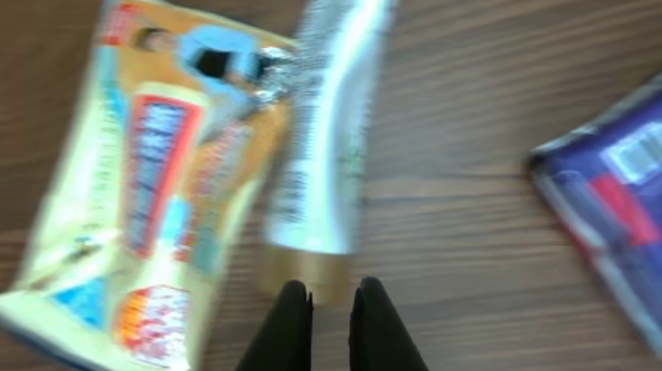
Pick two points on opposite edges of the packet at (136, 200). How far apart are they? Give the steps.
True size: about 20.1 cm
Endpoints: (80, 368), (199, 13)
Size in pixels = sqrt((199 - 80)^2 + (368 - 13)^2) = 374 px
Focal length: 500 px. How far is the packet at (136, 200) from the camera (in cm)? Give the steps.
Distance = focal length * true size / size in pixels = 500 * 20.1 / 374 = 26.9 cm
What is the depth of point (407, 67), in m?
0.314
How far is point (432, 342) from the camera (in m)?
0.282
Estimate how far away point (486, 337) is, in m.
0.281
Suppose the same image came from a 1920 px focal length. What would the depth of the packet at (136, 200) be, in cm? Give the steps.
Distance = focal length * true size / size in pixels = 1920 * 20.1 / 374 = 103.2 cm
